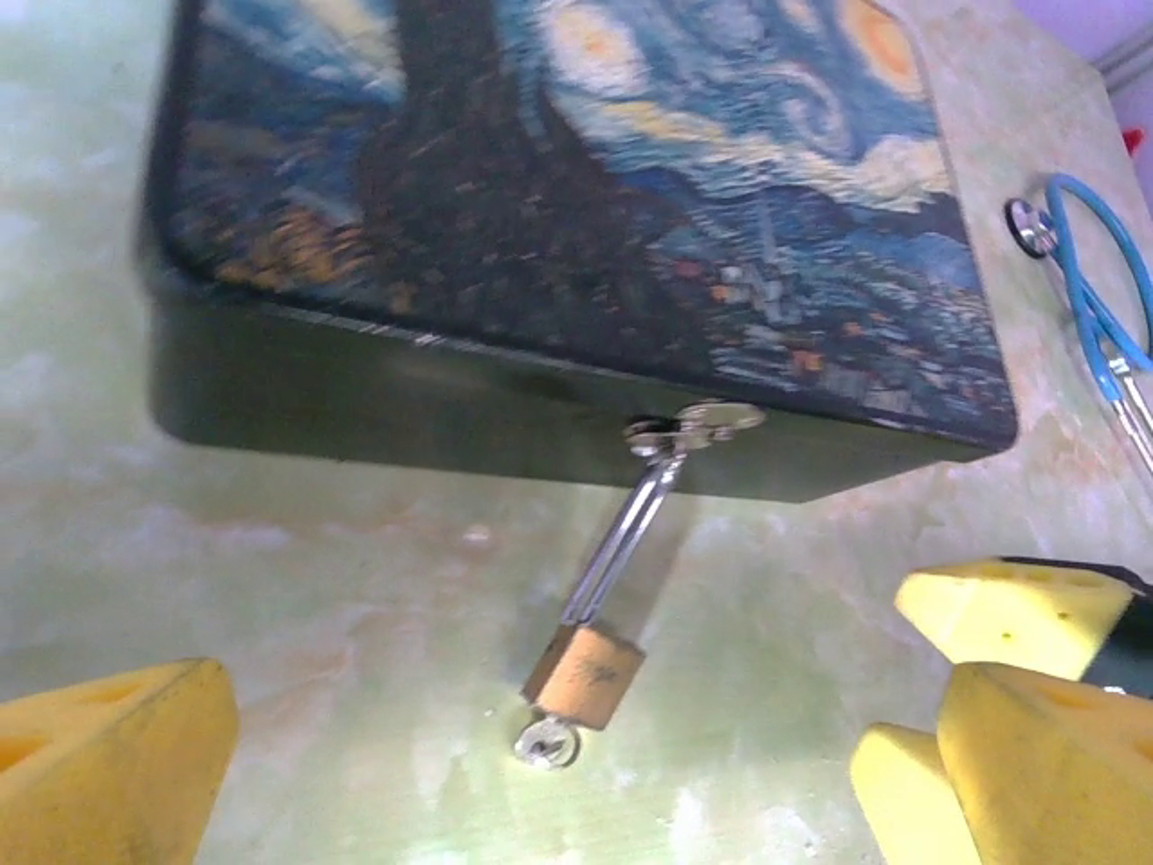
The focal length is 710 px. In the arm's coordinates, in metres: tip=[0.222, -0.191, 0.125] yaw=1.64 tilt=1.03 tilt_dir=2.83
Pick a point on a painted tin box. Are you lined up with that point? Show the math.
Painted tin box: pixel (541, 181)
Going straight down, the gripper lands at: (360, 690)
Offset right in the image ≈ 0.001 m
Offset up in the image ≈ 0.100 m
Image right, in the arm's axes = (cos(yaw), sin(yaw)) = (cos(1.64), sin(1.64)) = (-0.069, 0.998)
Image up, in the arm's axes = (-sin(yaw), cos(yaw)) = (-0.998, -0.069)
Move = offset right × image right + offset up × image up = 0.001 × (-0.069, 0.998) + 0.100 × (-0.998, -0.069) = (-0.100, -0.006) m
Target = tip + move = (0.222, -0.191) + (-0.100, -0.006) = (0.122, -0.197) m
Length of the move = √((-0.100)² + (-0.006)²) = 0.100 m
Lined up (within 0.02 m)? 0.100 ≥ 0.02, so no
